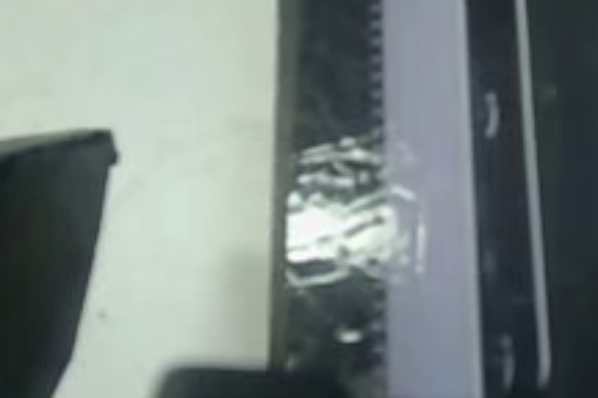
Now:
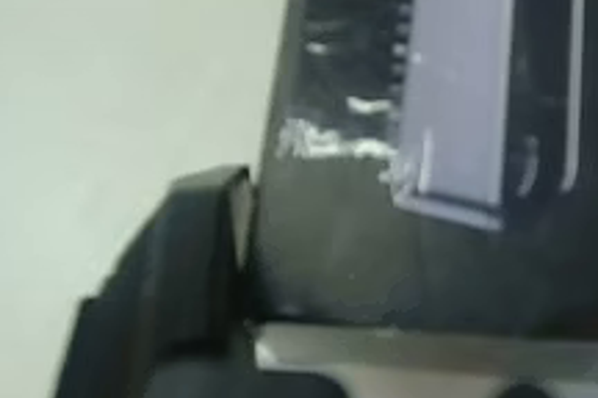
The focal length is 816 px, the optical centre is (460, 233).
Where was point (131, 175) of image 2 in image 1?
out of view
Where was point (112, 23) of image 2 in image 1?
out of view
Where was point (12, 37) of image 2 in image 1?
out of view
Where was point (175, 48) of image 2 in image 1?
out of view
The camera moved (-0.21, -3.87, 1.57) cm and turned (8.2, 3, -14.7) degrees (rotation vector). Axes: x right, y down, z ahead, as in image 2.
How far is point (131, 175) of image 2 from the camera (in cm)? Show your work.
Match in image 1: out of view, so can't triangulate
Depth ≈ 15.8 cm
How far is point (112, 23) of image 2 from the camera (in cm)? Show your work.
Match in image 1: out of view, so can't triangulate
Depth ≈ 17.3 cm
